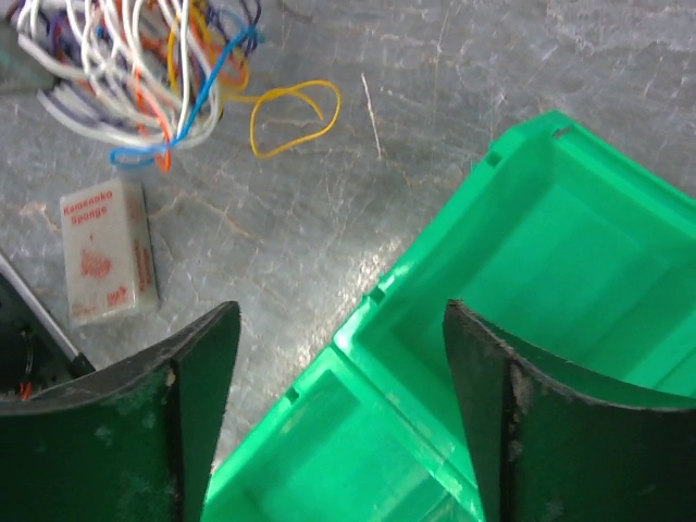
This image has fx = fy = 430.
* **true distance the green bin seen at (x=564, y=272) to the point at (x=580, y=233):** 26 mm
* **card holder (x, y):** Not in this picture
